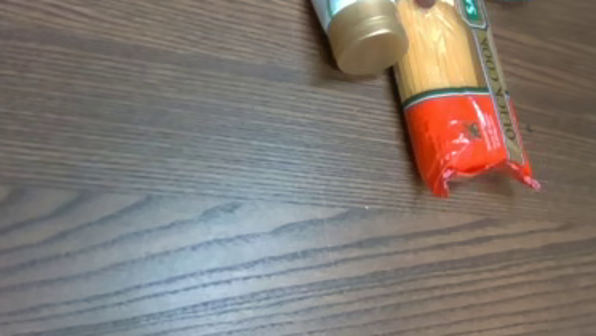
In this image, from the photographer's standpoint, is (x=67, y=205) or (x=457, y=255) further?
(x=457, y=255)

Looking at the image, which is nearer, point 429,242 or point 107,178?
point 107,178

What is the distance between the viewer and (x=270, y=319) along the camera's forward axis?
0.290 metres

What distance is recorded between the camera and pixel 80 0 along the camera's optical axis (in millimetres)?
314

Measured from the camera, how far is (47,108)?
11.43 inches

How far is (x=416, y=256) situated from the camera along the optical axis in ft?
1.078

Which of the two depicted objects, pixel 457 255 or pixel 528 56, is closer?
pixel 457 255

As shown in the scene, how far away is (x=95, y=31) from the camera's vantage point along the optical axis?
31.1 centimetres

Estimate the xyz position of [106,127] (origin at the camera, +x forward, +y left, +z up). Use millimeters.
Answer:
(296, 104, 22)

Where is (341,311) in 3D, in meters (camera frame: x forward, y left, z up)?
(0.303, -0.026, -0.085)

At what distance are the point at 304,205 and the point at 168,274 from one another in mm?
88

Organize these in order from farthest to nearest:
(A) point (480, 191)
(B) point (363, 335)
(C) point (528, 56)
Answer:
1. (C) point (528, 56)
2. (A) point (480, 191)
3. (B) point (363, 335)

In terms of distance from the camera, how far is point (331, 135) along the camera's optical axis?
337 mm

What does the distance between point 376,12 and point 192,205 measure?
0.158 meters

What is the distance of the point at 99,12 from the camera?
31.5 cm

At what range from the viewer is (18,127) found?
0.283m

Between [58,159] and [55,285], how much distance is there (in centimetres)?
6.6

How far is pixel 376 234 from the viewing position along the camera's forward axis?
0.325 m

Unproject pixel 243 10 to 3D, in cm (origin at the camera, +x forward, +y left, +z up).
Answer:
(34.5, 3.4, 10.1)

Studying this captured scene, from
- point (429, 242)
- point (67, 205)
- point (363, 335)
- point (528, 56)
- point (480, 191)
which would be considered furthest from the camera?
point (528, 56)

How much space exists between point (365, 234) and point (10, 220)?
0.193 metres

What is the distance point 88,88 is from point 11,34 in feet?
0.155

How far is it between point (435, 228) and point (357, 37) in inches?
5.23
